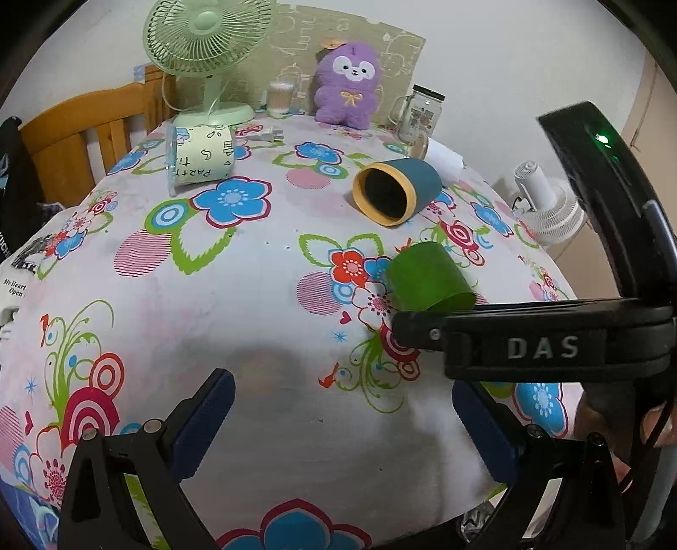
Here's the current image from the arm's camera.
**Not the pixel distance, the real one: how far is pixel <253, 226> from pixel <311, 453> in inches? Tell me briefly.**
Estimated: 7.2 inches.

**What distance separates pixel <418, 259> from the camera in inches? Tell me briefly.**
It's 6.4 inches away.

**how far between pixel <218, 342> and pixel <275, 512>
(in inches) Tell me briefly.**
The distance is about 4.1 inches.

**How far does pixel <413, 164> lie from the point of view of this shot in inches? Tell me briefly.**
Close to 10.4 inches.

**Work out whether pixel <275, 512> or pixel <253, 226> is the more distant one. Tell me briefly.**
My answer is pixel <253, 226>.

